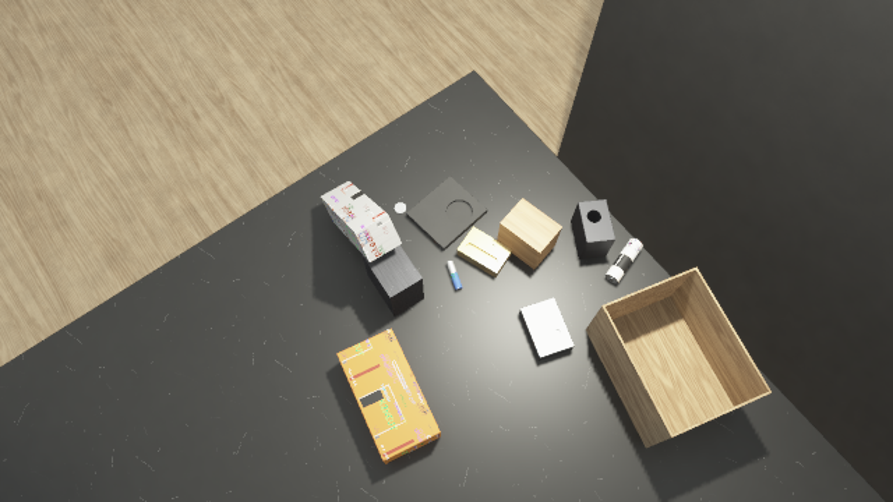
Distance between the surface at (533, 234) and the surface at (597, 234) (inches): 3
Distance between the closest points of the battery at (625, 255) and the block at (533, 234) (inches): 3
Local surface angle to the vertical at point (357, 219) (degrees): 50
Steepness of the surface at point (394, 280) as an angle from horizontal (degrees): 0
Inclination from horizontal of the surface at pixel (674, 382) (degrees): 0
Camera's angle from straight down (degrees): 23
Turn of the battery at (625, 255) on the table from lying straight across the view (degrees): 53
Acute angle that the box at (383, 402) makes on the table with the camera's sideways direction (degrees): 64
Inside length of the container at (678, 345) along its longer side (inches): 7
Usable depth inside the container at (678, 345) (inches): 4
